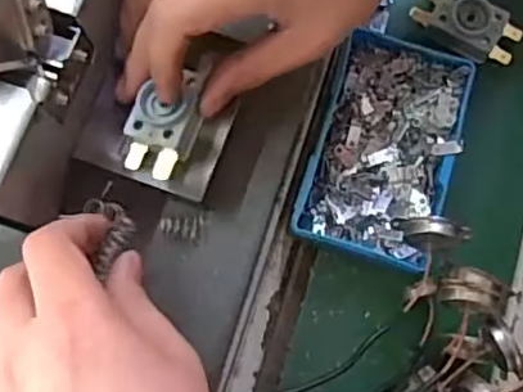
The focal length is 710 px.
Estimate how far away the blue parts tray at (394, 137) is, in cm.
37.2
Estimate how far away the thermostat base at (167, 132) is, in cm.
32.3
